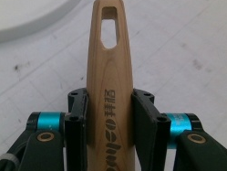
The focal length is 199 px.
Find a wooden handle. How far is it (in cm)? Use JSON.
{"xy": [109, 86], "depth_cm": 8.5}
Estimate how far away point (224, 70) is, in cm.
16.2
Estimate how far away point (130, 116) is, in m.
0.089
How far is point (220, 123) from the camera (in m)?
0.143
